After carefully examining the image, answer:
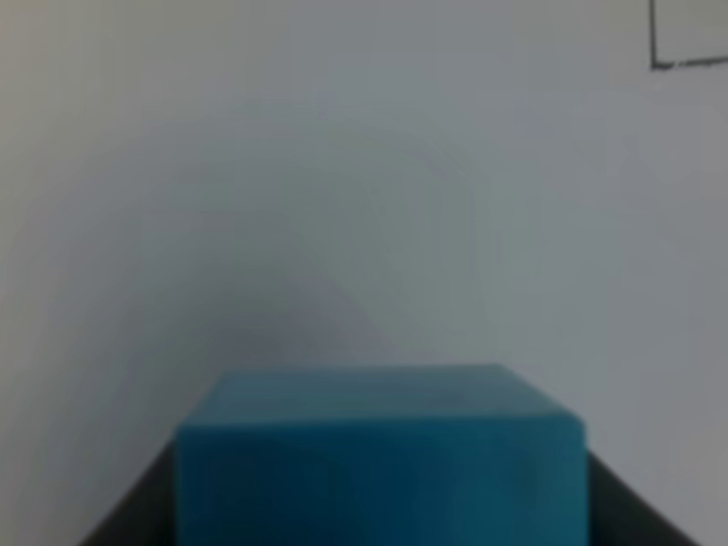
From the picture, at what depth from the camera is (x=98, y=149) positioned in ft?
0.883

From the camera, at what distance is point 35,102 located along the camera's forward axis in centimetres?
26.1

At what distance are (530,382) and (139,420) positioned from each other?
152 mm

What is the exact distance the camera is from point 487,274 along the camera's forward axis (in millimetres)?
334

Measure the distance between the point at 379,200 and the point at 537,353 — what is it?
3.63 inches

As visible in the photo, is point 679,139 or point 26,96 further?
point 679,139

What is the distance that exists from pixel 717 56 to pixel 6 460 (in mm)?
306

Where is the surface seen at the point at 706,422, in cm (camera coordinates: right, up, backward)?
(14.6, -6.4, -39.0)

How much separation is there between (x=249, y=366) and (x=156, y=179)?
0.070m

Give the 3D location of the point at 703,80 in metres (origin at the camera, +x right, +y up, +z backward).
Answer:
(0.137, 0.078, -0.366)

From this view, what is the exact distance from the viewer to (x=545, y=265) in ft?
1.131

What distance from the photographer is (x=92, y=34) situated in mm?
265

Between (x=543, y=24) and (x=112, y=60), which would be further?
(x=543, y=24)

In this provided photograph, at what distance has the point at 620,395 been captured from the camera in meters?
0.368

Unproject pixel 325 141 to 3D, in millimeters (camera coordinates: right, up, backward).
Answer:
(-13, 44, -299)

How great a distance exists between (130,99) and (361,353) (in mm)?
118

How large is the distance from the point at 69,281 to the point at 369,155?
0.356 feet

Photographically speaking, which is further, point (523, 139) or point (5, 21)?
point (523, 139)

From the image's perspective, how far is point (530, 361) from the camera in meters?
0.348

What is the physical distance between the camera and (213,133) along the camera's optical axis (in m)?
0.283

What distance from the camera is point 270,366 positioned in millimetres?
302
